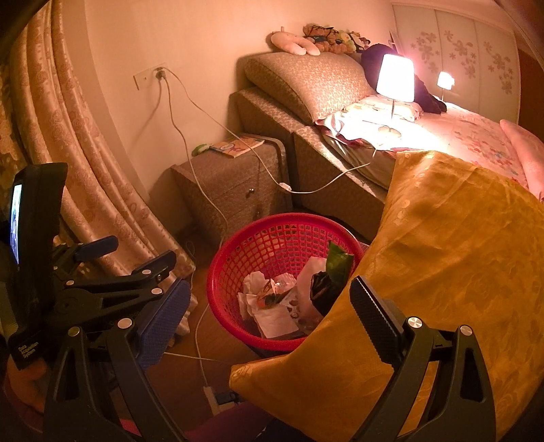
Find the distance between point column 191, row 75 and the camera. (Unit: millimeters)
Close to 798 mm.
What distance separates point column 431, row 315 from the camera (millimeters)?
Somewhere near 123 mm.
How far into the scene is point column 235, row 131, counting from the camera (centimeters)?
I'd say 111 cm.
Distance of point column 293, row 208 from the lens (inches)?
Close to 46 in.
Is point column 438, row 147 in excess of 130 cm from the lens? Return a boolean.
false
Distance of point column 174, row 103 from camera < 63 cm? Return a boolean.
false
